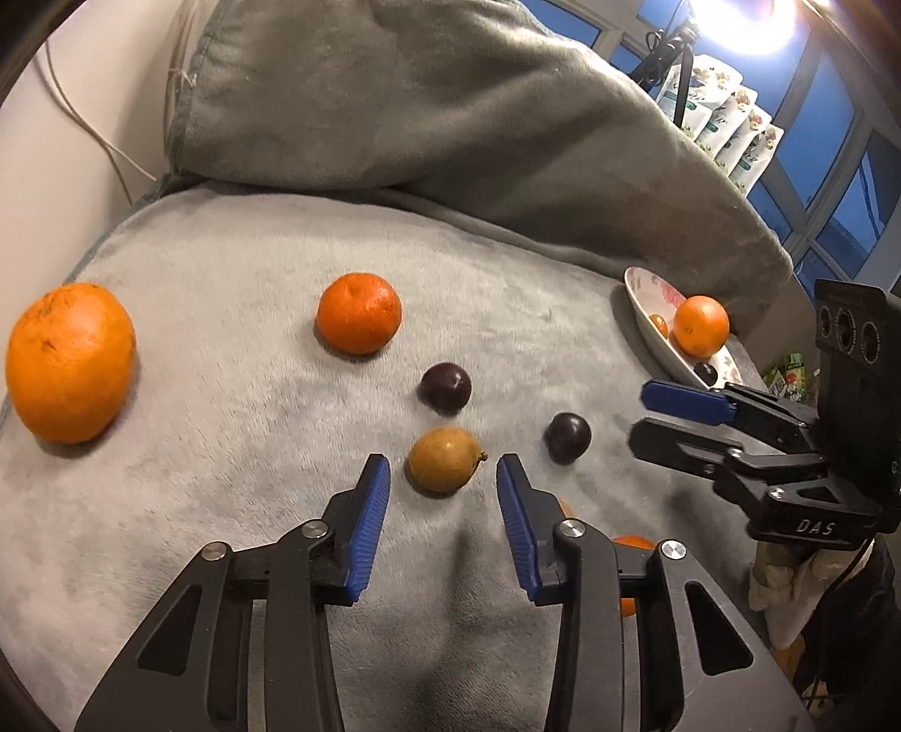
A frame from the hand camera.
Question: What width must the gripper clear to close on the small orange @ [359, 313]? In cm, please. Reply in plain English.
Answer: For the small orange @ [359, 313], the width is 4.1 centimetres.

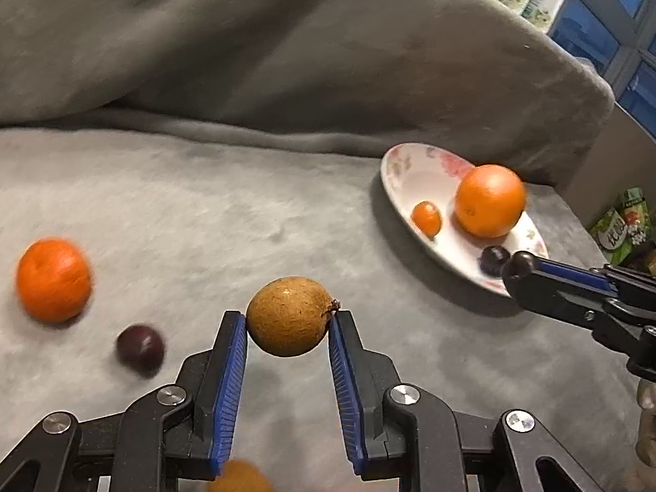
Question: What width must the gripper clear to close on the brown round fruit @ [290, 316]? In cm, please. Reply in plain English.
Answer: For the brown round fruit @ [290, 316], the width is 2.9 centimetres.

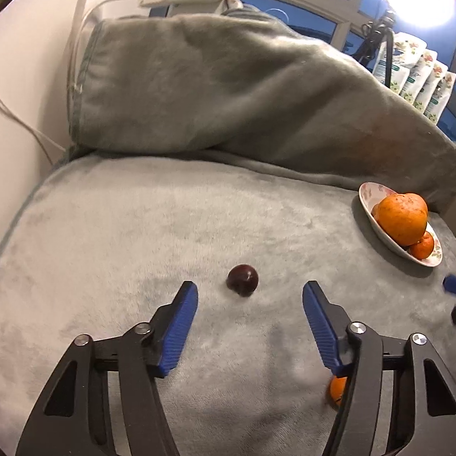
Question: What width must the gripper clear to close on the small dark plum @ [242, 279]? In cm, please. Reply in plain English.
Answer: For the small dark plum @ [242, 279], the width is 2.4 centimetres.

